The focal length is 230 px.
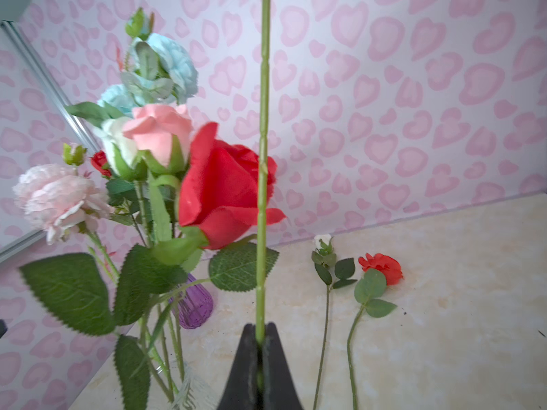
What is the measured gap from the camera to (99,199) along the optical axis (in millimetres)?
247

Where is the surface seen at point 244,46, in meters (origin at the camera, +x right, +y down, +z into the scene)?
(-0.074, -0.369, 0.568)

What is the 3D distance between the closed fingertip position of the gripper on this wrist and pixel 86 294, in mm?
98

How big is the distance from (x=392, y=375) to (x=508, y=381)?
12.8cm

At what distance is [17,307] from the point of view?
57.1cm

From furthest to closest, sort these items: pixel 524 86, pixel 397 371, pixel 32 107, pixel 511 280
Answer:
pixel 32 107
pixel 524 86
pixel 511 280
pixel 397 371

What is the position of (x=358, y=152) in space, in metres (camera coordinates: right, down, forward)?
(0.216, -0.127, 0.608)

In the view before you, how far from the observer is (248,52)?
1.876 feet

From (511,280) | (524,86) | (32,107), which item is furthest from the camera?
(32,107)

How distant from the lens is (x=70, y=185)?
0.763 ft

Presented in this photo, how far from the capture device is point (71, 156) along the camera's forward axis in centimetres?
30.3

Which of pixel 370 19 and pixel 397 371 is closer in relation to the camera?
pixel 397 371

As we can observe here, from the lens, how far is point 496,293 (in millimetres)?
394

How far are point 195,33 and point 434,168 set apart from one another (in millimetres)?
674

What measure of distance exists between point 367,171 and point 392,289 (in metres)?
0.283

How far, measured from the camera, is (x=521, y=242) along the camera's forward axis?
449mm

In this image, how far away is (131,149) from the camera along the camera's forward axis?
20.9 centimetres

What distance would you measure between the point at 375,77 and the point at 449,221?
35.2 centimetres

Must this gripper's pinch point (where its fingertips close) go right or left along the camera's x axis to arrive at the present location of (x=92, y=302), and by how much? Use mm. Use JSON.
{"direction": "left", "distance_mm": 94}

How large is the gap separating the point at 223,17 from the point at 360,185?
20.83 inches

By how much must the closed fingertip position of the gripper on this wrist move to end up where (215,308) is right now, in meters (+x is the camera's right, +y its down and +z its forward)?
(-0.160, 0.225, 0.549)

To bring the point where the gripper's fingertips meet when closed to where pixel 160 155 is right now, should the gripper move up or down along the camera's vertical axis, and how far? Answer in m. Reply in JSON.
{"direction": "up", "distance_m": 0.092}

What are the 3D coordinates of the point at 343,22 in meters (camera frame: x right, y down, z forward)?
(0.145, -0.363, 0.499)

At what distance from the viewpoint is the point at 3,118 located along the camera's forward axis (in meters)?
0.625

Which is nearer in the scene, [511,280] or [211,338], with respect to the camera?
[511,280]

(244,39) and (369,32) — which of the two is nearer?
(369,32)

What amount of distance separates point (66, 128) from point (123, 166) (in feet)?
2.745
